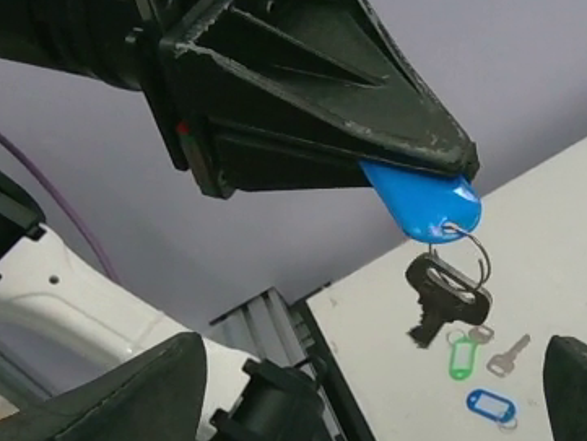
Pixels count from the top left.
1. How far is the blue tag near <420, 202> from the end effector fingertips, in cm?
Approximately 4.0 centimetres.
